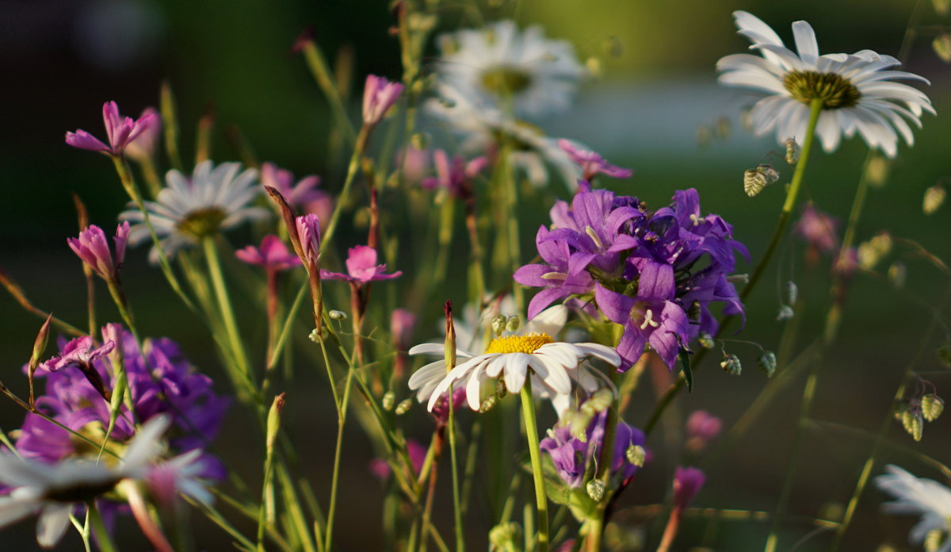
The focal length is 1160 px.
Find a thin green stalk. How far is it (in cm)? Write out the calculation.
Pixel: (227, 309)
Endpoints: (205, 239), (253, 395)
Span in the image = √((253 − 205)² + (395 − 239)²) = 163 px
Physical span ≈ 4.2 cm
Depth = focal length × physical span ÷ span in the image = 1160 × 4.2 ÷ 163 = 29.9 cm
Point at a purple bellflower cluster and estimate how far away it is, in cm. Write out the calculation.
Pixel: (638, 267)
Endpoints: (536, 243), (735, 290)
Span in the image = √((735 − 536)² + (290 − 243)²) = 204 px
Physical span ≈ 4.2 cm
Depth = focal length × physical span ÷ span in the image = 1160 × 4.2 ÷ 204 = 23.9 cm
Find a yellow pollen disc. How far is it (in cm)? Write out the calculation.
Pixel: (518, 343)
Endpoints: (486, 347), (552, 339)
Span in the image = √((552 − 486)² + (347 − 339)²) = 66 px
Physical span ≈ 1.4 cm
Depth = focal length × physical span ÷ span in the image = 1160 × 1.4 ÷ 66 = 24.6 cm
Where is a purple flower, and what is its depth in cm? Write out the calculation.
Pixel: (647, 316)
Endpoints: (643, 262), (669, 367)
Span in the image = √((669 − 643)² + (367 − 262)²) = 108 px
Physical span ≈ 2.1 cm
Depth = focal length × physical span ÷ span in the image = 1160 × 2.1 ÷ 108 = 22.6 cm
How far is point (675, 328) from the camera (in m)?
0.227
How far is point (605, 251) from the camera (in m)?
0.238
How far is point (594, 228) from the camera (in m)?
0.244
